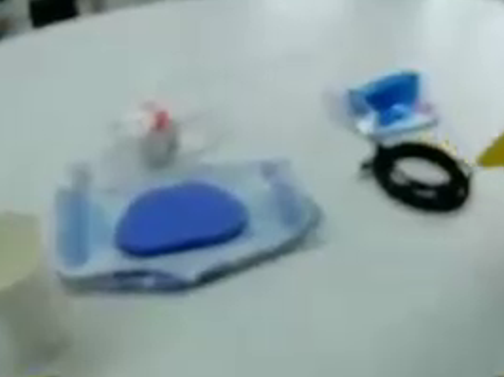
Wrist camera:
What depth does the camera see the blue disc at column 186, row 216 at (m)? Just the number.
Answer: 0.325
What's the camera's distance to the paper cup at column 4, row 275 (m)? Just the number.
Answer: 0.191
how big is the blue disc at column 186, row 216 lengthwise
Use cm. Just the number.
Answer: 10.8
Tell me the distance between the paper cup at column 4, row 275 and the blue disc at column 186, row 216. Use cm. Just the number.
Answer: 16.1
